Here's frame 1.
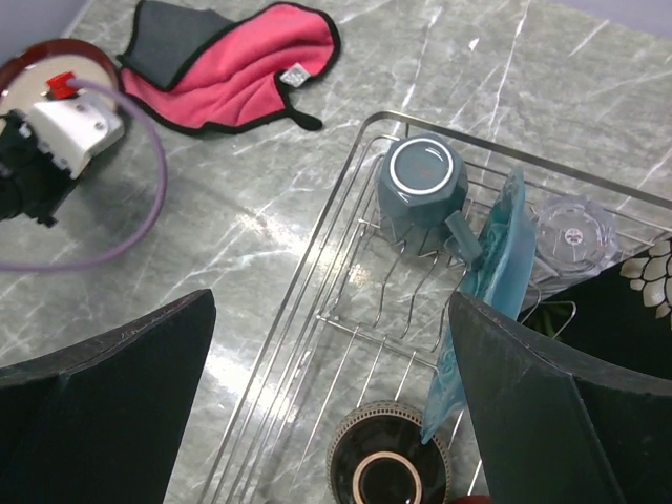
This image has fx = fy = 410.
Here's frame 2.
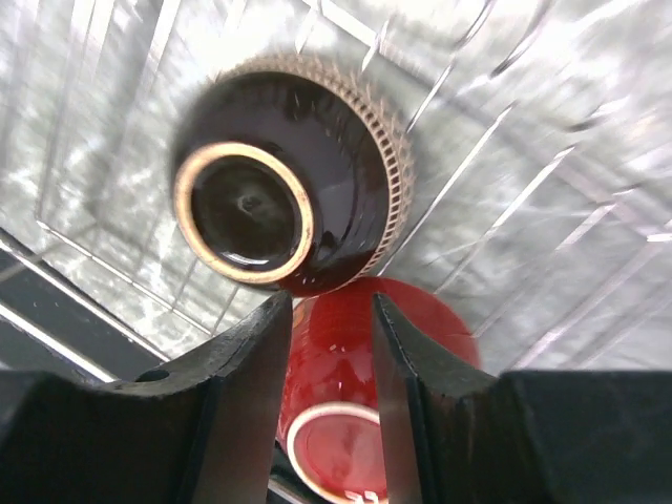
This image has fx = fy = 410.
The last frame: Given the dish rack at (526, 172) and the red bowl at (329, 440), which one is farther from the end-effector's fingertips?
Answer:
the dish rack
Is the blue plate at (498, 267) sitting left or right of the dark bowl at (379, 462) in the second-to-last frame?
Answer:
right
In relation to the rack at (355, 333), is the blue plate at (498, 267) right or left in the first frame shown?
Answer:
right
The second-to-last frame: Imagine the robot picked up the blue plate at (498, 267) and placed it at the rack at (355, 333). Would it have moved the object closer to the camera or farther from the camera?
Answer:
farther
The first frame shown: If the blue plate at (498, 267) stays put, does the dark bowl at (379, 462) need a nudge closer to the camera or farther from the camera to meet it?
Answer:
closer
